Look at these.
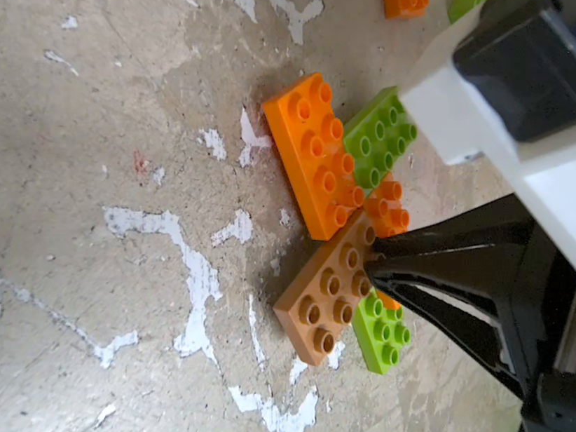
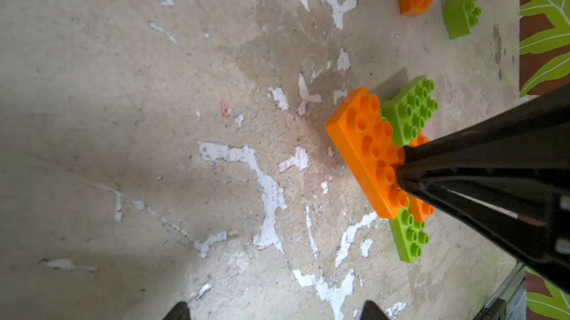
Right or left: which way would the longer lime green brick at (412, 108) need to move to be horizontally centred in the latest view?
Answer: left
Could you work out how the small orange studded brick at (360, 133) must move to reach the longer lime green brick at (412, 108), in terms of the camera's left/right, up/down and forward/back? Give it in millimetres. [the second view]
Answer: right 55 millimeters / up 24 millimeters / forward 56 millimeters
